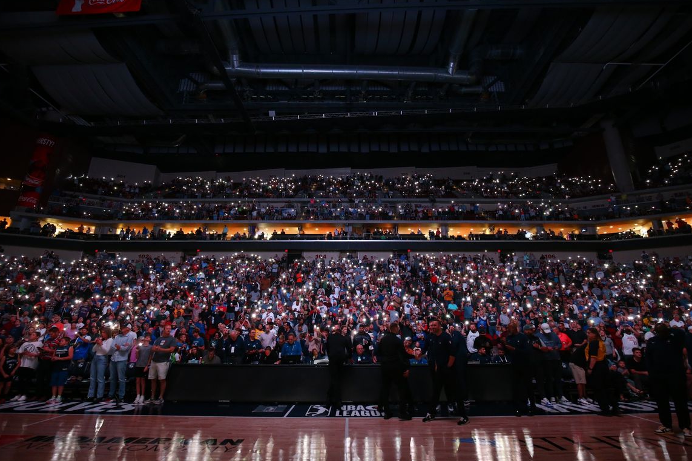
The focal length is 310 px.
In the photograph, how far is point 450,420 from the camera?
5.32 metres

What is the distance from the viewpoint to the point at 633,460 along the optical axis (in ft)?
11.9

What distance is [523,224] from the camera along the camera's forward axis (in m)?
26.3

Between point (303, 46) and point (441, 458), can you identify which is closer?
point (441, 458)

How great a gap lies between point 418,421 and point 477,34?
2417cm

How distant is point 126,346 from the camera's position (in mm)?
6829

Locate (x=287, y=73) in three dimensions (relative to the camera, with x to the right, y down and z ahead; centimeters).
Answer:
(-414, -1115, 2218)

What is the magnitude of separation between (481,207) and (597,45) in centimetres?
1357

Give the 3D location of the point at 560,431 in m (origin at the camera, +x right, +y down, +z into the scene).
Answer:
(3.24, 3.04, 4.66)

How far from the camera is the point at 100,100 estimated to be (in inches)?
945

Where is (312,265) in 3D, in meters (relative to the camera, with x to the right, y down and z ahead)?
(-2.20, 2.30, 19.98)

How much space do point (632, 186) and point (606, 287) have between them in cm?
1686

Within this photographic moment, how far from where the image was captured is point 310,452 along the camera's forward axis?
12.8 feet

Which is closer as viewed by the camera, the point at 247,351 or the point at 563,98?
the point at 247,351

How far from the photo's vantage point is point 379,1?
19978 millimetres

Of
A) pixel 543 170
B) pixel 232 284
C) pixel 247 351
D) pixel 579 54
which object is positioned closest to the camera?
pixel 247 351

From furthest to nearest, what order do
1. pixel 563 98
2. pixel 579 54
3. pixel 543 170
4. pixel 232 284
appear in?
pixel 543 170
pixel 563 98
pixel 579 54
pixel 232 284

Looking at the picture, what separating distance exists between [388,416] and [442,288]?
10682 mm

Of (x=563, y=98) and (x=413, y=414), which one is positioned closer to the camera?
(x=413, y=414)

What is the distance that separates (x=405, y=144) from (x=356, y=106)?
951 cm

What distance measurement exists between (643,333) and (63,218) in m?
35.3

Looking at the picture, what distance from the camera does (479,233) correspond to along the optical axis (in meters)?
27.3

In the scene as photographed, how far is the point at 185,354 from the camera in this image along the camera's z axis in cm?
769
